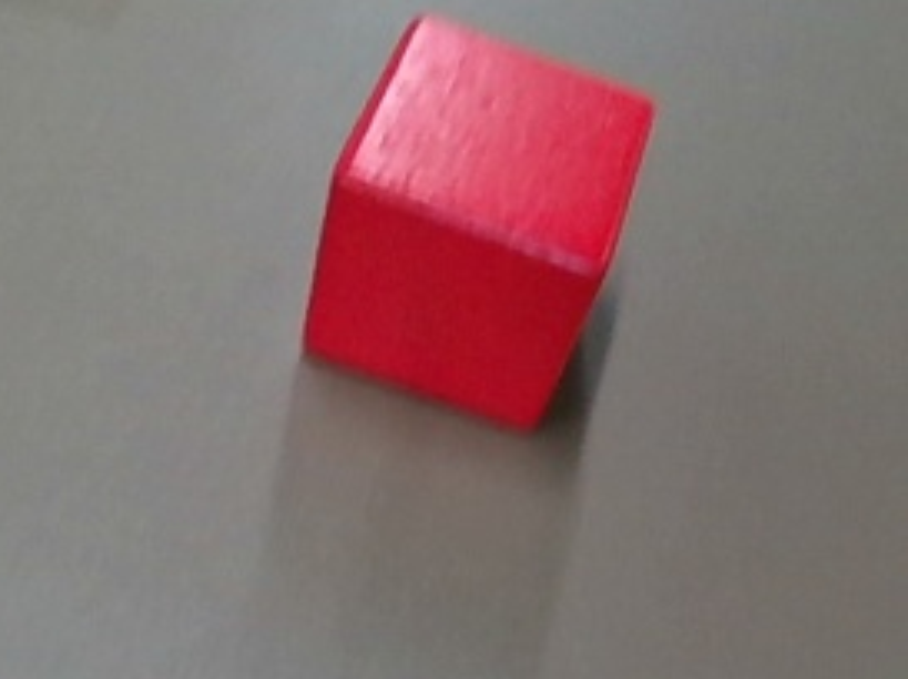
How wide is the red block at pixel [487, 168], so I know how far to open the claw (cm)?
About 4.9 centimetres.
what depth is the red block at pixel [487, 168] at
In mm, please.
About 225 millimetres.
